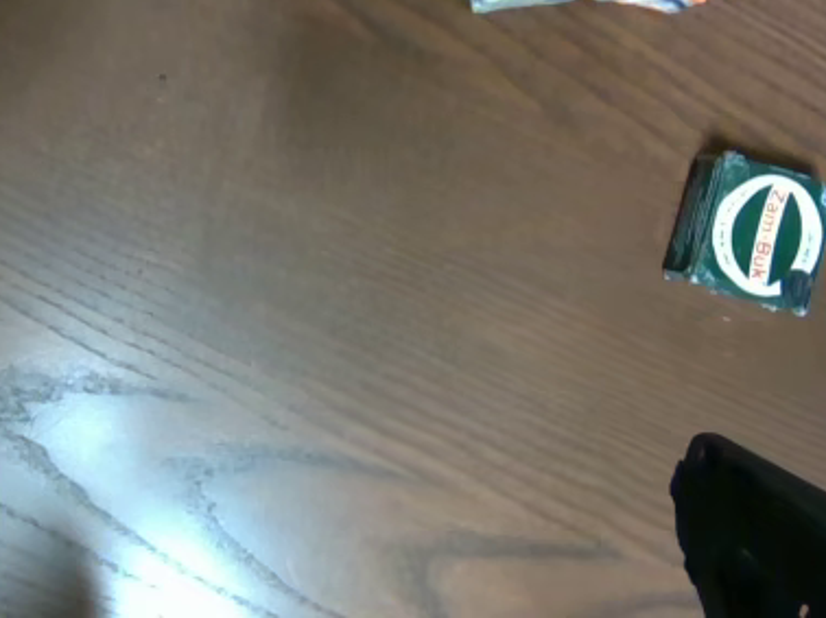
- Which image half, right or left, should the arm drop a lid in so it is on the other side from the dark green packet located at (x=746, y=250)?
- Left.
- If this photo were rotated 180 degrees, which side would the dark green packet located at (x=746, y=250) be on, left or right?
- Left.
